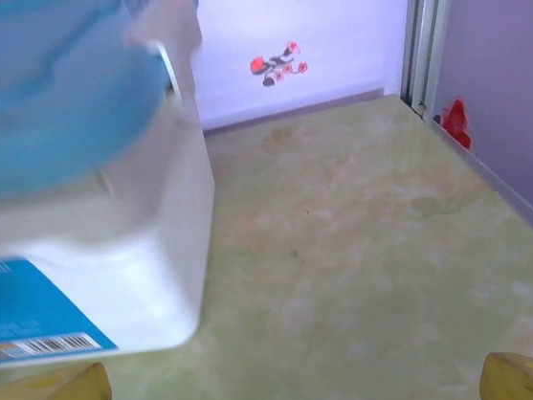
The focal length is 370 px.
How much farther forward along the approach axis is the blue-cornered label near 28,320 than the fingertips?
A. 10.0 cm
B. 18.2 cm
A
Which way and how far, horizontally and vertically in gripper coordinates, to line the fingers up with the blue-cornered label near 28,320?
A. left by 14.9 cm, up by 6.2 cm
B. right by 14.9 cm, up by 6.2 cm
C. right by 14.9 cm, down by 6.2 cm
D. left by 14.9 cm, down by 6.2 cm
D
